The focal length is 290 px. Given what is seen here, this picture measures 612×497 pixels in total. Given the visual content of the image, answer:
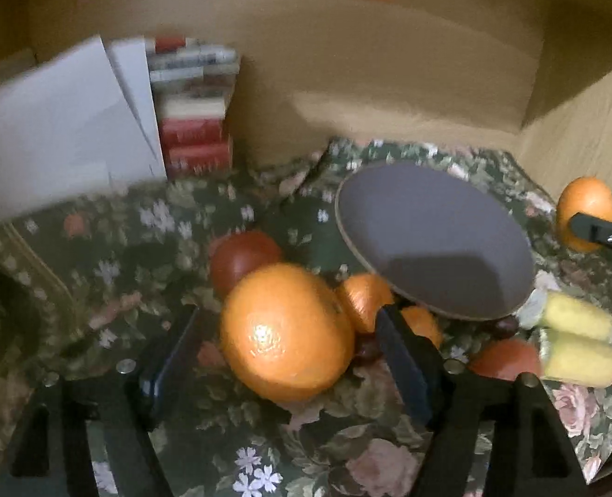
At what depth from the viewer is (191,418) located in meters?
0.115

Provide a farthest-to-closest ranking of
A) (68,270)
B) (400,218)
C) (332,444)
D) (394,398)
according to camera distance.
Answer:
(400,218)
(68,270)
(394,398)
(332,444)

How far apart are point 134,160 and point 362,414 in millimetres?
254

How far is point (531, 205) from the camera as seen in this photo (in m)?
0.307

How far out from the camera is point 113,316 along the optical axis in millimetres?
151

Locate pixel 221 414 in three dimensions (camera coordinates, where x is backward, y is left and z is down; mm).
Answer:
(-121, 41, 83)

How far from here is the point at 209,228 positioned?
214mm

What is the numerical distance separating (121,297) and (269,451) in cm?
13.3

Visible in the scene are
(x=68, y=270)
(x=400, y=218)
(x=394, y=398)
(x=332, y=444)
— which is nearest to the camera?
(x=332, y=444)

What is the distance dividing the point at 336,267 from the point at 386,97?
0.268 meters

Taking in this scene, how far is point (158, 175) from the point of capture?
0.230m

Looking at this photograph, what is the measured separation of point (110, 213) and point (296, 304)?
0.166m

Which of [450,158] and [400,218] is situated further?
[450,158]

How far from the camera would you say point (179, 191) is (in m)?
0.209

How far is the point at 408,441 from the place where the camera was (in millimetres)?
120

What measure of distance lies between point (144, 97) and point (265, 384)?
224 mm

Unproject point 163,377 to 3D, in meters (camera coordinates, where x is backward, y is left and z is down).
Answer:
(-0.065, 0.038, 0.035)

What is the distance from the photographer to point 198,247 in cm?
20.4

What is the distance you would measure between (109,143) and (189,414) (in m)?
0.211

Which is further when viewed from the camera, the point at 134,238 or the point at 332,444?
the point at 134,238

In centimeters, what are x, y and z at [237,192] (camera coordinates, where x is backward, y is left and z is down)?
(-22.9, 5.6, -4.6)

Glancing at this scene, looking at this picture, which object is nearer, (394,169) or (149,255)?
(149,255)

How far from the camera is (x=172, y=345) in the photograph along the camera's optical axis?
0.251 feet
